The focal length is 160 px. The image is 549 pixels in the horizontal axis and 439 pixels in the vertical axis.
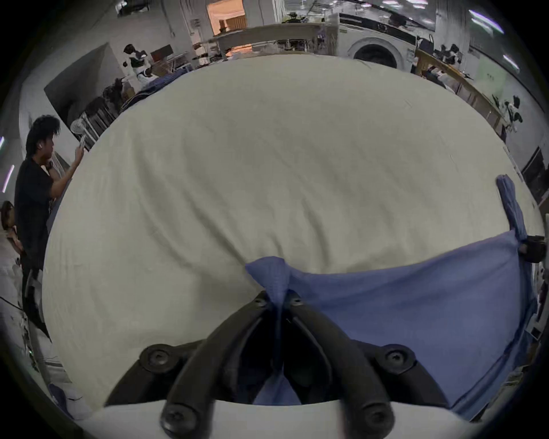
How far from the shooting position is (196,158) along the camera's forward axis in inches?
6.05

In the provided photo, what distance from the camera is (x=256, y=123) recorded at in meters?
0.167

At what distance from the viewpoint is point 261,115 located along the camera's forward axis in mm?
173

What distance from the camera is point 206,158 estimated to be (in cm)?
15.2
